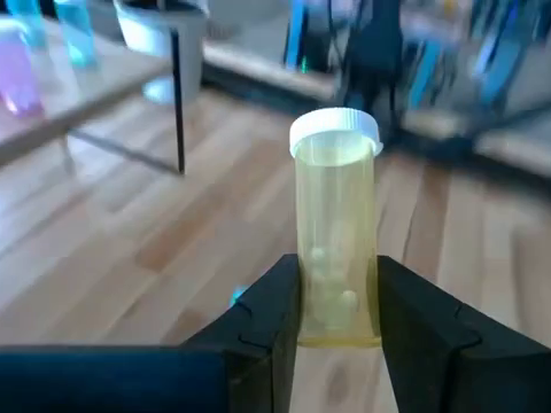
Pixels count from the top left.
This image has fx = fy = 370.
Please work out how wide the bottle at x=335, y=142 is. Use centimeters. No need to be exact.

2 cm.

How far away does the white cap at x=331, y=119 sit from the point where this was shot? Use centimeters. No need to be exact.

10 cm.

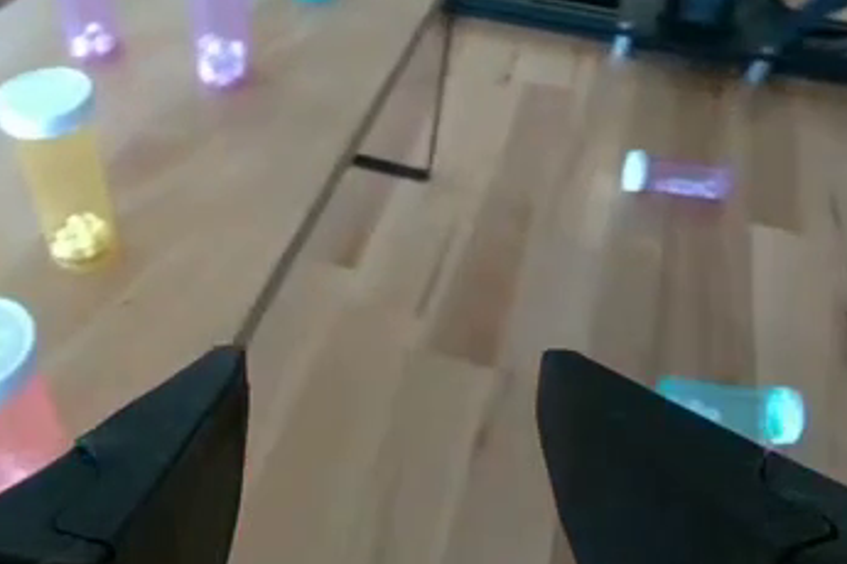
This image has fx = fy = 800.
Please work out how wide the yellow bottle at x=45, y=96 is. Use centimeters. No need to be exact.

2 cm.

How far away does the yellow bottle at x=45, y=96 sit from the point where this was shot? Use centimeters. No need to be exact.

22 cm.

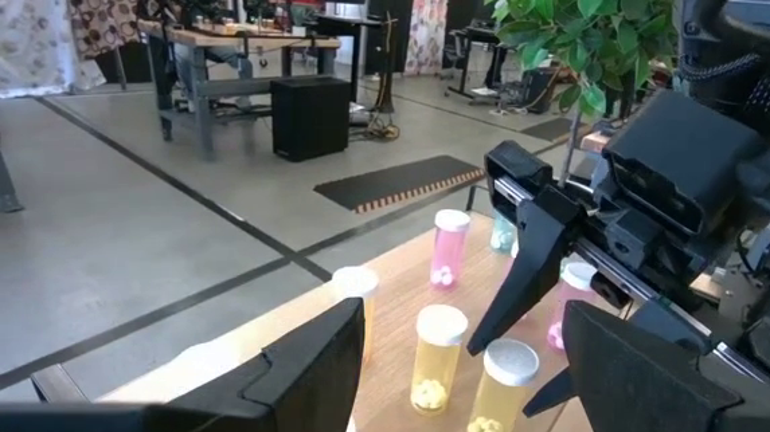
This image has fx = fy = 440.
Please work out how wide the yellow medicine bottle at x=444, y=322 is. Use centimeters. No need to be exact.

2 cm.

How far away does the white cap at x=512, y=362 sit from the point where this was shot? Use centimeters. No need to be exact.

21 cm.

